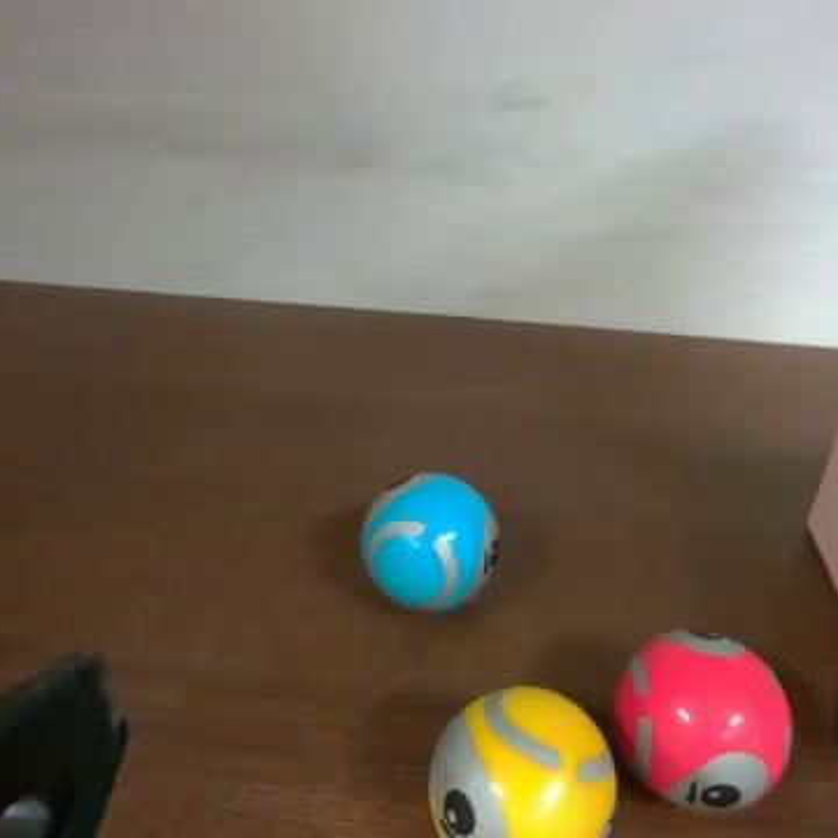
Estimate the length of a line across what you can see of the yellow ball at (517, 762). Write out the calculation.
Actual span ≈ 5.7 cm
Edge pixels: (431, 762), (613, 762)
Apparent span = 613 - 431 = 182 px
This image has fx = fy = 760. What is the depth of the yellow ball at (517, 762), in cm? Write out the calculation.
Distance = focal length × actual span / apparent span = 760 × 5.7 / 182 = 23.8 cm
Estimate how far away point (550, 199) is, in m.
0.589
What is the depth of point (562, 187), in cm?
58.4
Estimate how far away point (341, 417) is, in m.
0.492
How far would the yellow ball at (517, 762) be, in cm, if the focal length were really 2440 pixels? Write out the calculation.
Distance = focal length × actual span / apparent span = 2440 × 5.7 / 182 = 76.4 cm
